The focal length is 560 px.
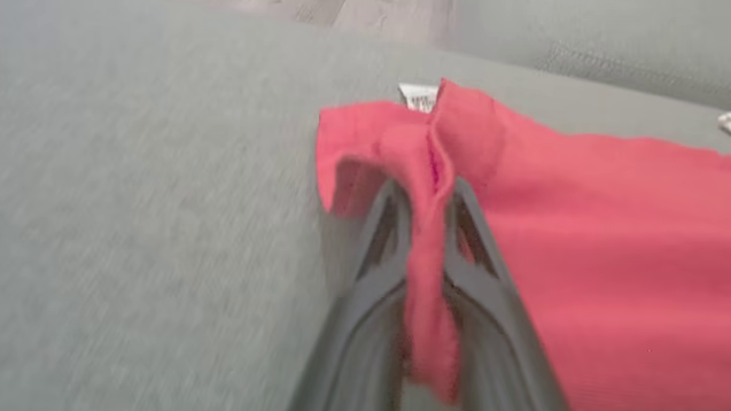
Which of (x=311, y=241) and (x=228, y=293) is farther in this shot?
(x=311, y=241)

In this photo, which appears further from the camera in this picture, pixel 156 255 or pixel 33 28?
pixel 33 28

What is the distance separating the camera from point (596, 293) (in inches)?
6.76

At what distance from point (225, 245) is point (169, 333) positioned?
38mm

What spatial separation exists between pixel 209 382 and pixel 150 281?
0.138 ft

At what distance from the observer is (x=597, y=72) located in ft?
1.741

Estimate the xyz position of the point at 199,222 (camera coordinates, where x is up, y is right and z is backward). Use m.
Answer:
(-0.005, -0.059, -0.212)

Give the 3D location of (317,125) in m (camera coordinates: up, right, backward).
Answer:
(0.038, -0.023, -0.269)

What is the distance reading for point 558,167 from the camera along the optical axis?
219 millimetres

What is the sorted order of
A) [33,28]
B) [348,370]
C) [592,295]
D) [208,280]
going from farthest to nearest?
[33,28] → [208,280] → [592,295] → [348,370]

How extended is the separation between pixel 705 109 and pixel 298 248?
320 millimetres

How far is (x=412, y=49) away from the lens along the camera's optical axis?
36.8 centimetres

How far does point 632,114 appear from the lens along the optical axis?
1.102 ft

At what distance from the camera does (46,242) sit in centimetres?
19.8

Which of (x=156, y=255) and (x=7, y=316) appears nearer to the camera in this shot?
(x=7, y=316)

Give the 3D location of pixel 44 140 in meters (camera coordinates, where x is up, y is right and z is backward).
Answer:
(0.027, -0.129, -0.237)

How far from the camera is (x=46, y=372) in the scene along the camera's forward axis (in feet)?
0.541

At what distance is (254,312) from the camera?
186 mm

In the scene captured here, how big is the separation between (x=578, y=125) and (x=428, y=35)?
1063mm

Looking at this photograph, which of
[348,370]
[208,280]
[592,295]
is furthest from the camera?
[208,280]

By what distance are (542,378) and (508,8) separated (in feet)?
2.188

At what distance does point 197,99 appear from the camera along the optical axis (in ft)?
0.904

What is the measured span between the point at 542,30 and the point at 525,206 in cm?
42.2
